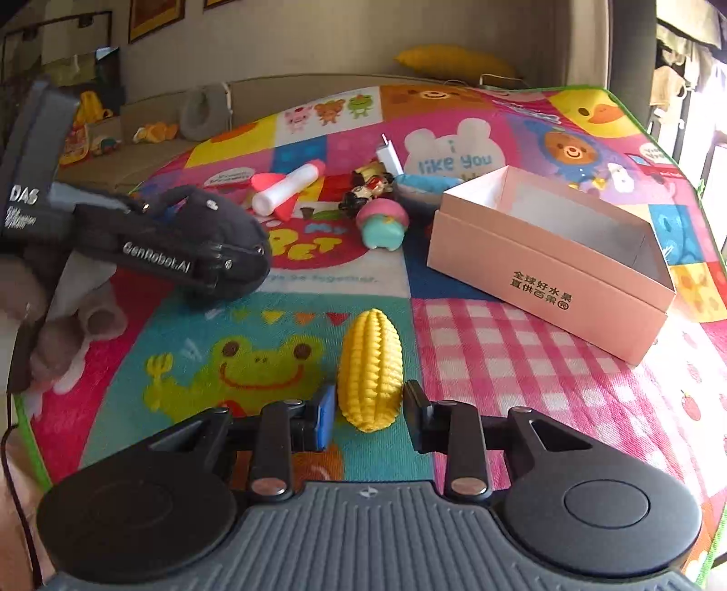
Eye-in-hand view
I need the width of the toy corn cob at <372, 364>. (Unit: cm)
2.6 cm
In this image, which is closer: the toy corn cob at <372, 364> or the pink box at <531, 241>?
the toy corn cob
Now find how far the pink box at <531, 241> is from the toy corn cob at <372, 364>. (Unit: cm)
15.6 cm
